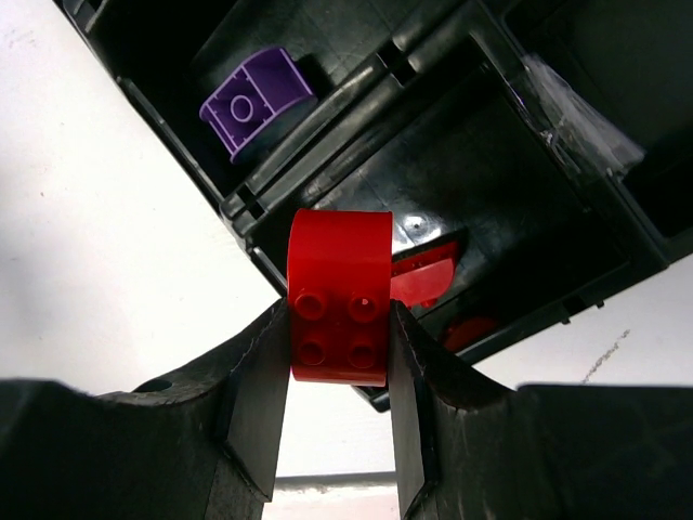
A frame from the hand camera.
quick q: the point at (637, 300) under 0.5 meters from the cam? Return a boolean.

True

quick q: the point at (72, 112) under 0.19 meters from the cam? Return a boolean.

False

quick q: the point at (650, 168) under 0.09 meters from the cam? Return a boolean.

False

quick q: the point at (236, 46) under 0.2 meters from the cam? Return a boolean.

False

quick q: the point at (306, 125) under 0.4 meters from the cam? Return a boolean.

True

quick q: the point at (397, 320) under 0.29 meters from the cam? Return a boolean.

True

